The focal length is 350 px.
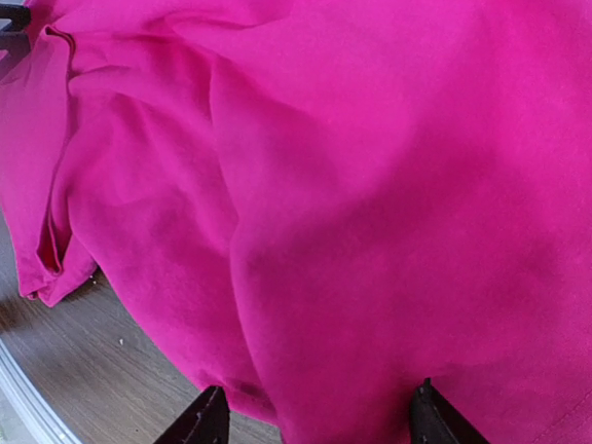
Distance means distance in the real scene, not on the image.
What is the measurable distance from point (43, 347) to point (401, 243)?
322 millimetres

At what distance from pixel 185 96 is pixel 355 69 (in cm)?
6.6

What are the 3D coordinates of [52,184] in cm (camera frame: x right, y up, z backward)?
(-14.3, 2.2, -17.0)

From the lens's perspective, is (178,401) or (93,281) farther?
(93,281)

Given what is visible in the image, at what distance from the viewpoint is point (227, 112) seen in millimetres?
108

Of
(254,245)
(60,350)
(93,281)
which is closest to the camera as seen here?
(254,245)

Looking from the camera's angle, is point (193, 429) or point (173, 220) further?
point (173, 220)

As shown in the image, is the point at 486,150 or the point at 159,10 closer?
the point at 486,150

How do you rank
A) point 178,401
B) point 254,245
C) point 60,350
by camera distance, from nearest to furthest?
point 254,245, point 178,401, point 60,350

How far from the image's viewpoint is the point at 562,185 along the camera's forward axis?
0.077 m

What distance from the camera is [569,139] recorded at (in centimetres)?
7.4

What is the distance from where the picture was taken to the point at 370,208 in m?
0.094

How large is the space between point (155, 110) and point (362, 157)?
0.090m

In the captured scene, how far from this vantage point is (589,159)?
7.1 centimetres

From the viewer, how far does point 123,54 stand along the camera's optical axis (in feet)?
0.454

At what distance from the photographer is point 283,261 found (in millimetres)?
101

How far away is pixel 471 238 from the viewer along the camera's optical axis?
0.292ft

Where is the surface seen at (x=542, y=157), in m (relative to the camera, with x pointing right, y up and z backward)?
(0.068, 0.018, -0.079)

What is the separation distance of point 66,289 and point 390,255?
0.190 m

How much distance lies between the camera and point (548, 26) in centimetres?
7.1

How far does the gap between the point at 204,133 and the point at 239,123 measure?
0.072 ft

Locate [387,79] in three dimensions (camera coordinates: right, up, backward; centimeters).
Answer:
(2.5, 3.9, -8.8)

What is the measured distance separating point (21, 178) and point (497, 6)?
0.958 feet
